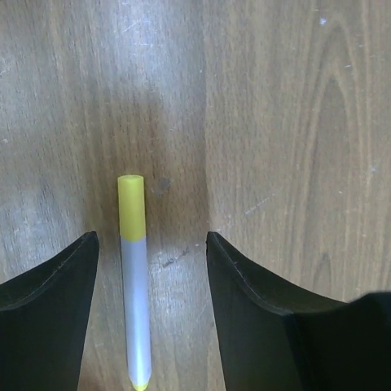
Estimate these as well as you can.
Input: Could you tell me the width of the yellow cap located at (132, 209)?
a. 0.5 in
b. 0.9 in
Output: a
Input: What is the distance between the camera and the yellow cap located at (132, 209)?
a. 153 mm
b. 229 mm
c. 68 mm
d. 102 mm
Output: a
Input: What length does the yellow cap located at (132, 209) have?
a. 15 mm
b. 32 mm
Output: b
